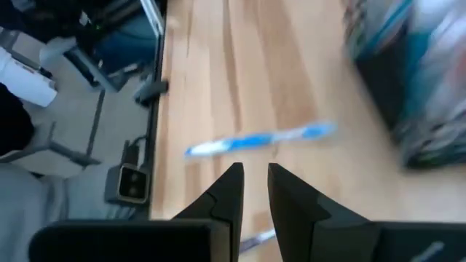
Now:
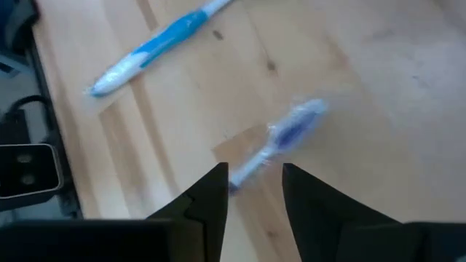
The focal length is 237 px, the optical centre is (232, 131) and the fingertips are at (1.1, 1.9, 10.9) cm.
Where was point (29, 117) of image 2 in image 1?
[140, 149]
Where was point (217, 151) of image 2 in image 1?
[256, 218]
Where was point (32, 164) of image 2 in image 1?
[136, 181]
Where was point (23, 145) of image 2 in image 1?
[136, 168]
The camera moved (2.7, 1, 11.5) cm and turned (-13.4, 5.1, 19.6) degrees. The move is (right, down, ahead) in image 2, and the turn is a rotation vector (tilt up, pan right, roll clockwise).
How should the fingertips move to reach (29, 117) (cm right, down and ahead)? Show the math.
Same point in image 1: (140, 149)
Lens distortion: small
With the camera's turn undone = (140, 149) rotated by (13.4, -5.1, -19.6) degrees = (118, 129)
Disparity in x = 118 - 29 = 89 px
Pixels from centre = 118 - 232 = -114 px
Depth = (focal length × move right - pixels from centre × move ahead) / disparity = (237 × 2.7 - (-114) × 11.5) / 89 = (639.9 - (-1311)) / 89 = 1950.9 / 89 = 21.9 cm
Right of the camera ≈ -19.1 cm
Down from the camera ≈ -1.3 cm
Offset = (right, down, depth) - fingertips = (-19.1, -1.3, 21.9) - (1.1, 1.9, 10.9) = (-20.2, -3.2, 11.0) cm
Between the fingers? no
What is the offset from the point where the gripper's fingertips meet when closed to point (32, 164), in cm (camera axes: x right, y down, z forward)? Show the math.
Same point in image 1: (136, 181)
Lens distortion: small
With the camera's turn undone = (136, 181) rotated by (13.4, -5.1, -19.6) degrees = (128, 159)
Disparity in x = 128 - 32 = 96 px
Pixels from centre = 128 - 232 = -104 px
Depth = (focal length × move right - pixels from centre × move ahead) / disparity = (237 × 2.7 - (-104) × 11.5) / 96 = (639.9 - (-1196)) / 96 = 1835.9 / 96 = 19.1 cm
Right of the camera ≈ -16.4 cm
Down from the camera ≈ 2.7 cm
Offset = (right, down, depth) - fingertips = (-16.4, 2.7, 19.1) - (1.1, 1.9, 10.9) = (-17.5, 0.8, 8.2) cm
Between the fingers? no
